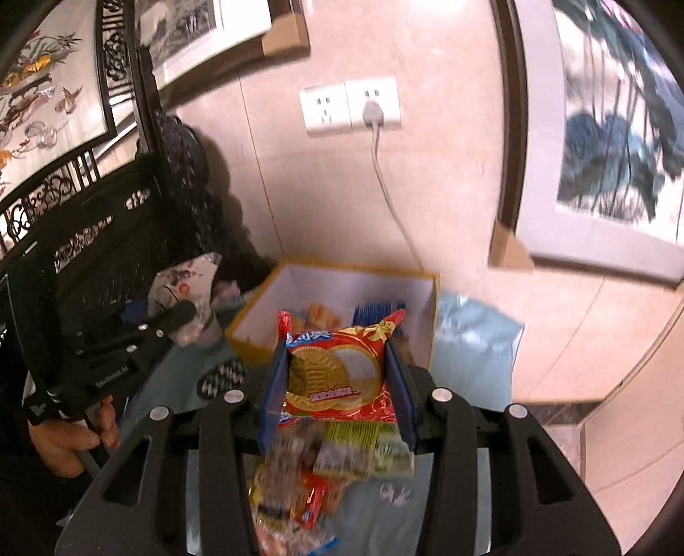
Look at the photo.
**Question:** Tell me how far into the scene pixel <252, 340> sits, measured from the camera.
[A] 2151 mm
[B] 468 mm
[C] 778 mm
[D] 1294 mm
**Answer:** B

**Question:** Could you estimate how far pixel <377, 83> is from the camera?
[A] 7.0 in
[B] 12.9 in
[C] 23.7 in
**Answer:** B

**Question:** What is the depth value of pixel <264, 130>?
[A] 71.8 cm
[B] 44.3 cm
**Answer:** B

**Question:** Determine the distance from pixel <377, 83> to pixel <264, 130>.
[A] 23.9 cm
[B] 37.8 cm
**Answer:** A

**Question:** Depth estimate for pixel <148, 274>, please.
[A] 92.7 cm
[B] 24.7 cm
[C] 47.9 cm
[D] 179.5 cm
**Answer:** C

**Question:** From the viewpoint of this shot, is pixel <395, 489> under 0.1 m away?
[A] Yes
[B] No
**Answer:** B

